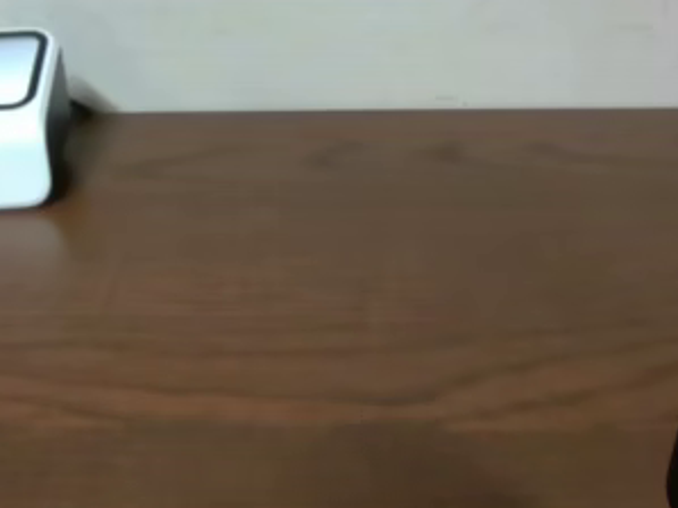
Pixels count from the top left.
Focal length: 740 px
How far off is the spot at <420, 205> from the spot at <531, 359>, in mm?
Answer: Best guess: 150 mm.
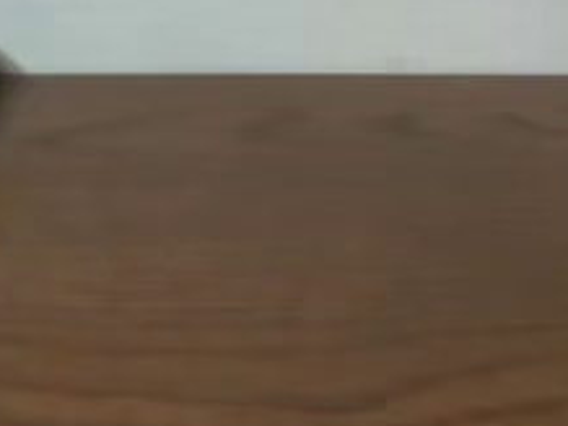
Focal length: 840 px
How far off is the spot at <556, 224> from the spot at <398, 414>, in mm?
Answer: Best guess: 167 mm.
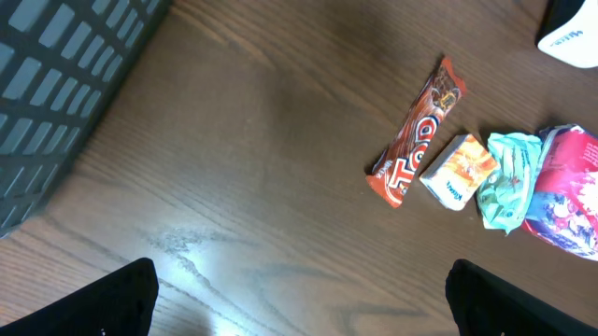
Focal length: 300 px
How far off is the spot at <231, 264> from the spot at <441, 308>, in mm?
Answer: Best guess: 254 mm.
